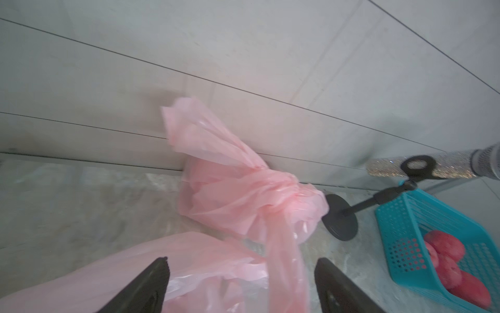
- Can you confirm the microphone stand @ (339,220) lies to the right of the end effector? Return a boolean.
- true
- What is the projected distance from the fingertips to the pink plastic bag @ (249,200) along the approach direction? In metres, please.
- Roughly 0.099 metres ahead of the tips.
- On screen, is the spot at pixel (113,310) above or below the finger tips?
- In the photo, the spot at pixel (113,310) is below the finger tips.
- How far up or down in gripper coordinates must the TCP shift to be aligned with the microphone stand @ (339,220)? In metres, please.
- The gripper's vertical error to the microphone stand @ (339,220), expressed in its own frame, is 0.226 metres down.
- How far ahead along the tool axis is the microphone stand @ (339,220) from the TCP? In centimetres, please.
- Around 26.2 centimetres to go.
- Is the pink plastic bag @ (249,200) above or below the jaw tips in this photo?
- In the photo, the pink plastic bag @ (249,200) is above the jaw tips.
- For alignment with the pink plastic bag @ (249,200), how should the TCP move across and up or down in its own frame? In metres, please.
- You'd move 0.006 metres to the right and 0.040 metres down.
